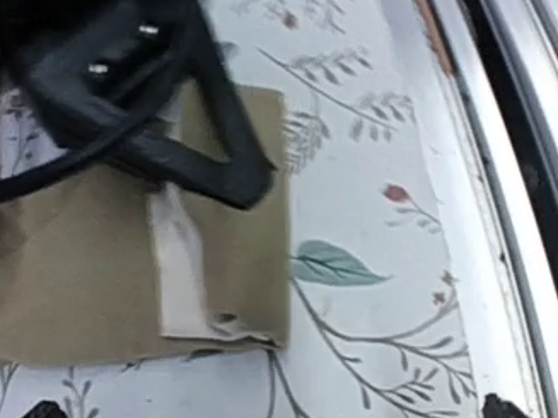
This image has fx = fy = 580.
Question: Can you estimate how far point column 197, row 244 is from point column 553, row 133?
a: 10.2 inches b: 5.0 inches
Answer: b

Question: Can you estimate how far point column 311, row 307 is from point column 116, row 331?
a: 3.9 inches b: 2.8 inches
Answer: b

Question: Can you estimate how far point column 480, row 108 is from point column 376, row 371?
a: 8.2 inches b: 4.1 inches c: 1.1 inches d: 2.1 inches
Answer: b

